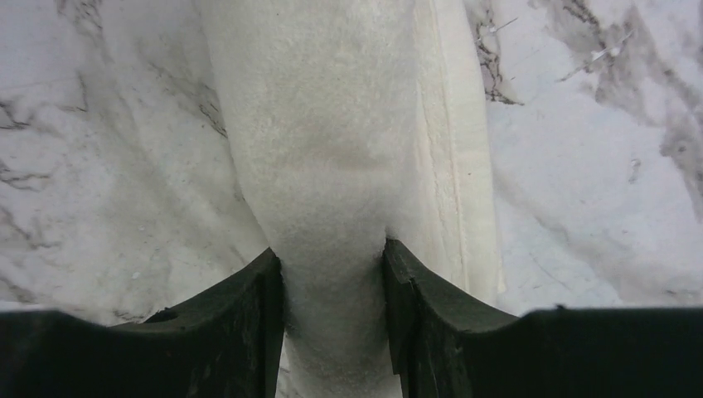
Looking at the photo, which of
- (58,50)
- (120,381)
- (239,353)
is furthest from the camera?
(58,50)

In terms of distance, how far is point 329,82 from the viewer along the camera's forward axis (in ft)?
0.334

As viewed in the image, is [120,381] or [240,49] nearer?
[120,381]

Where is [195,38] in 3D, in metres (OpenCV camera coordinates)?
(-0.071, -0.073, 0.160)

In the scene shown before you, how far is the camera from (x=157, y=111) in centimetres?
16.3

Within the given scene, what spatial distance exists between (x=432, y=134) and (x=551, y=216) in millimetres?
78

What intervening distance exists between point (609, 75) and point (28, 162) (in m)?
0.279

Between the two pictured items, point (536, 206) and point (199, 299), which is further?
point (536, 206)

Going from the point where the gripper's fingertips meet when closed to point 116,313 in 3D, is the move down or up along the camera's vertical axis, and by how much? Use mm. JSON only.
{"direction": "down", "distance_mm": 37}

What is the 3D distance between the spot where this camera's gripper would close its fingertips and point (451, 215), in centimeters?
5.7

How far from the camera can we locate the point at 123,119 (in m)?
0.162

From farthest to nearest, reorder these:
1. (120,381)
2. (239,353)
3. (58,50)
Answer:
(58,50) > (239,353) > (120,381)

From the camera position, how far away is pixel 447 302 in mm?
82

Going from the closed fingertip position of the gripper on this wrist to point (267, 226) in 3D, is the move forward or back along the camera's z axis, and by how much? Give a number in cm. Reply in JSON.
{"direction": "back", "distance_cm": 3.4}

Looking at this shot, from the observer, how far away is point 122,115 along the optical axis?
0.162 metres

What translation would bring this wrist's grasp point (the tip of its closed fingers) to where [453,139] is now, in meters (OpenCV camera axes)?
(0.052, -0.047, 0.016)

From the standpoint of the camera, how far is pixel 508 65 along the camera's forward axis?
0.171 metres

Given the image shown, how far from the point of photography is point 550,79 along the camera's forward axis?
0.174 m

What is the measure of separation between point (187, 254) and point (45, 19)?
0.119 meters

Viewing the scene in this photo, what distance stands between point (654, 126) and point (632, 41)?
0.044m

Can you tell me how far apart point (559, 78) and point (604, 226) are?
8.0cm

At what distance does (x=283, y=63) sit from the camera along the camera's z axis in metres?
0.099

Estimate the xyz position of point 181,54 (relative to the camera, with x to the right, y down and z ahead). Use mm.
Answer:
(-78, -66, 160)

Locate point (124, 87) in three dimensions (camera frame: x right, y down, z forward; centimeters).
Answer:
(-10.4, -5.2, 16.1)

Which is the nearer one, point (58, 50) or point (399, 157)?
point (399, 157)

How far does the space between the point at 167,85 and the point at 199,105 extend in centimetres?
1.6

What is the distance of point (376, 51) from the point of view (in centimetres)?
10.4
